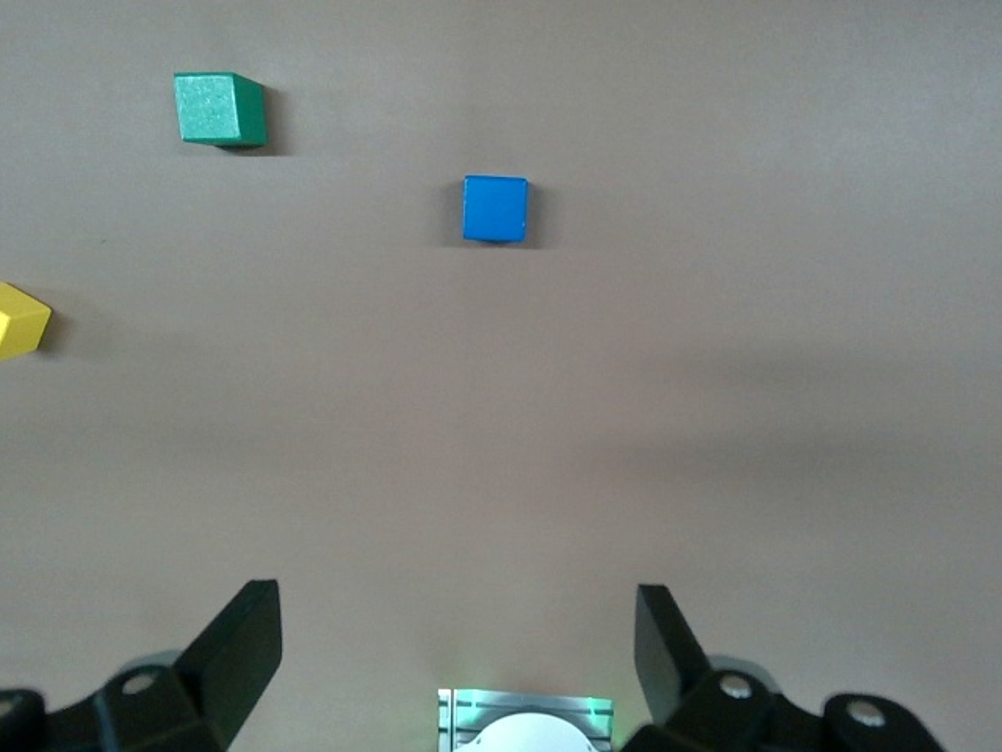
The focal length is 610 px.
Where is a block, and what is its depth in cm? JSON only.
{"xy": [221, 105], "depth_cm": 46.9}
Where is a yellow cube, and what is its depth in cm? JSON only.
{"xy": [22, 314], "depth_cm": 53.0}
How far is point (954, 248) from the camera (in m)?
0.518
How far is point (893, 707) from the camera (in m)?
0.097
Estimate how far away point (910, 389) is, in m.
0.555
